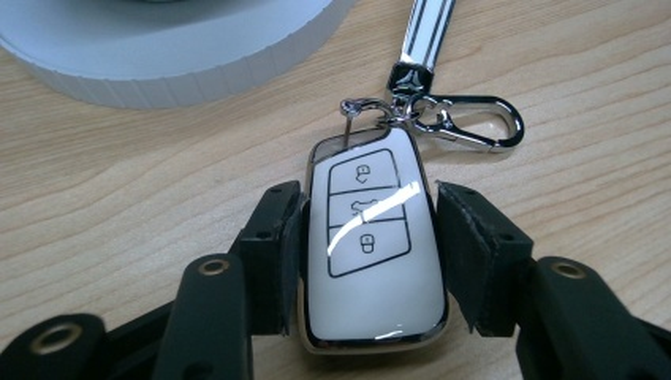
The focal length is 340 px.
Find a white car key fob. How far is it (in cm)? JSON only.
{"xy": [374, 296], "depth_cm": 7.9}
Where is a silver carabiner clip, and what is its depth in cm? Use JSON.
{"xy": [448, 106], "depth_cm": 12.0}
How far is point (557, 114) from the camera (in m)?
0.13
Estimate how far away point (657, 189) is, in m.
0.12
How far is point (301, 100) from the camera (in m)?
0.14
